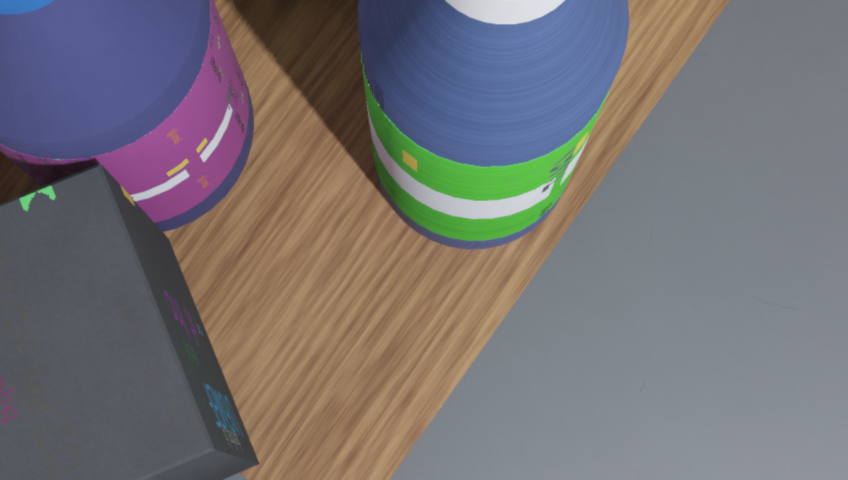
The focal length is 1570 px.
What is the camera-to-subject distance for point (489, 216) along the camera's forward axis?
0.390 meters

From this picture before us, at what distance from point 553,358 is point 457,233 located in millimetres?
48

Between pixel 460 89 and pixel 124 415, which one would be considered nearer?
pixel 460 89

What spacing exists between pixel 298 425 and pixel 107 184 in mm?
113

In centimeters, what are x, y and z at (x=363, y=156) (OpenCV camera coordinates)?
(-1.7, -2.4, 44.3)

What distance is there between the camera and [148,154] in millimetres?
360

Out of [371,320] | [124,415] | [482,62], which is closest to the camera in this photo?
[482,62]

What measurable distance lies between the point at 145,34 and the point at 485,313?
0.489ft

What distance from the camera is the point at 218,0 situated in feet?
1.479

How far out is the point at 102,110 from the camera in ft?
1.071

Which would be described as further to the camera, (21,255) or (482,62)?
(21,255)

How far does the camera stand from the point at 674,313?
437mm

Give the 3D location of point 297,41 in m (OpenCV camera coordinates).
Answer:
(-0.036, -0.057, 0.449)

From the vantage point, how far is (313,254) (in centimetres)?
43.8

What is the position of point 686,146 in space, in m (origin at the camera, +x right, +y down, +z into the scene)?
(0.075, -0.027, 0.446)

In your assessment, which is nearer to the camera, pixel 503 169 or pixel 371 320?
pixel 503 169

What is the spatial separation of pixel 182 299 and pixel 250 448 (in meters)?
0.046

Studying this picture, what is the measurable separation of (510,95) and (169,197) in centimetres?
13.1

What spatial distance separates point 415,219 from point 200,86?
0.087m

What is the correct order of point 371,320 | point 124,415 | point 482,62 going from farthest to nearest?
1. point 371,320
2. point 124,415
3. point 482,62

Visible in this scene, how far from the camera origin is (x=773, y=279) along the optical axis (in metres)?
0.439

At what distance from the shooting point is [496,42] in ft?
0.949

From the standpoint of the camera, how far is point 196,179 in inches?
15.91
